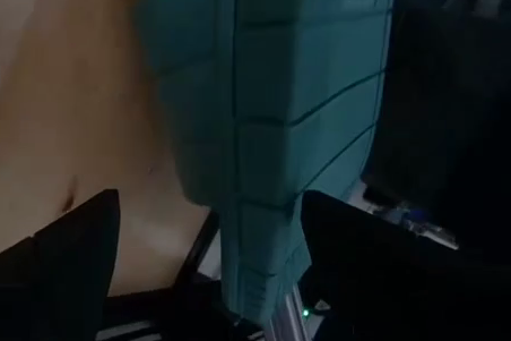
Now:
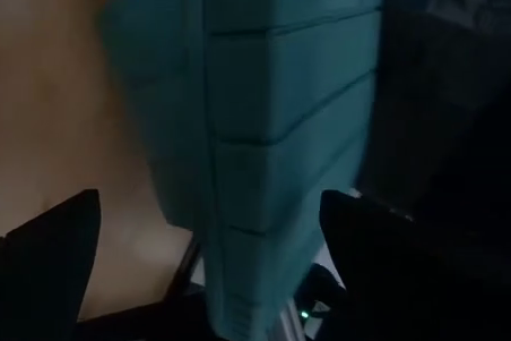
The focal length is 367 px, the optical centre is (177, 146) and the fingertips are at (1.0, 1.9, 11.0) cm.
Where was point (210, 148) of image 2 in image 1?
[234, 126]
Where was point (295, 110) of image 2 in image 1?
[313, 98]
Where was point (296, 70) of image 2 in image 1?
[315, 65]
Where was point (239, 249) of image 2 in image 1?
[255, 223]
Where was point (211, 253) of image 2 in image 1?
[228, 227]
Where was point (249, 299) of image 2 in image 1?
[263, 271]
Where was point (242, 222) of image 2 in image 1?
[260, 196]
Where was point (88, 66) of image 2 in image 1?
[118, 59]
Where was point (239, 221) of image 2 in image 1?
[257, 195]
